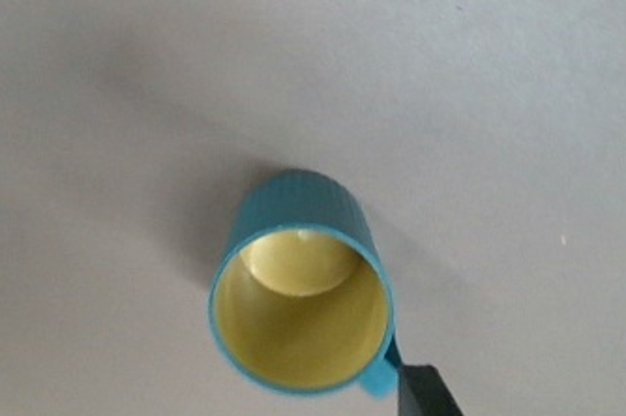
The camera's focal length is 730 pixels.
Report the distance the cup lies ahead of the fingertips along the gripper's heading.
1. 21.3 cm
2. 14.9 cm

1.

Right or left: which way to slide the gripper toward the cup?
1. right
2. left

1.

